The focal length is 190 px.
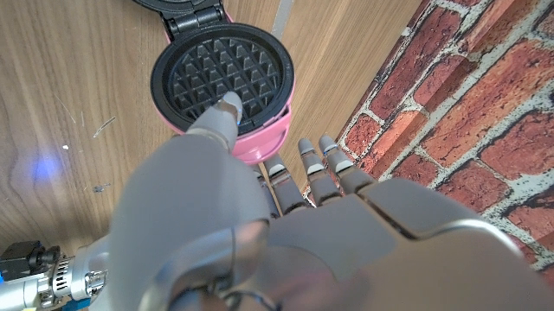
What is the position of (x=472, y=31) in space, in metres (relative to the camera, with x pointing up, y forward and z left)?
(0.191, 0.309, -0.320)

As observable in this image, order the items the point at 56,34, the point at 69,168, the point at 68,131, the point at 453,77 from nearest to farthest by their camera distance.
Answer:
1. the point at 56,34
2. the point at 68,131
3. the point at 69,168
4. the point at 453,77

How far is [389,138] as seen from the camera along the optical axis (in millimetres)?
417

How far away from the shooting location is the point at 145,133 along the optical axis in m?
0.279

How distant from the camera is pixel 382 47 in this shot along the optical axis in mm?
385

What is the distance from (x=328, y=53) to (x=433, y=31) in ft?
0.641

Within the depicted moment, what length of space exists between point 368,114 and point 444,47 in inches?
6.30

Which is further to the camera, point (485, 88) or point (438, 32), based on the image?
point (438, 32)

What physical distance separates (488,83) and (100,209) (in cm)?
64.8

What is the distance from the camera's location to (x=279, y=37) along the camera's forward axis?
0.280 metres

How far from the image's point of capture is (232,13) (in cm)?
23.7

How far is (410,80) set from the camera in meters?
0.377

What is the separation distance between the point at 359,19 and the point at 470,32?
0.578 ft

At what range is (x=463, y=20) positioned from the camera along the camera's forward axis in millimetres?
316

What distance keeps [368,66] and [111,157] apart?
1.580 feet

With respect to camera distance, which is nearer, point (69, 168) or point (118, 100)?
point (118, 100)

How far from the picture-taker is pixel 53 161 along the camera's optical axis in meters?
0.250

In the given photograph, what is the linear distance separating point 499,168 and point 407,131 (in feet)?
0.446

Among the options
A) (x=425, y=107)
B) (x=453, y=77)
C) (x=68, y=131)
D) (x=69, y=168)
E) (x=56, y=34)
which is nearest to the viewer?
(x=56, y=34)

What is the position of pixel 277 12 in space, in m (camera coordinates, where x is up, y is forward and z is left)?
(0.183, 0.258, -0.006)

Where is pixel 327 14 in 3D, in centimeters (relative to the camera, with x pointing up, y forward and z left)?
(20.3, 29.1, -8.3)

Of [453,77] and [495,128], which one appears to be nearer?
[495,128]

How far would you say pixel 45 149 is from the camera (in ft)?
0.781
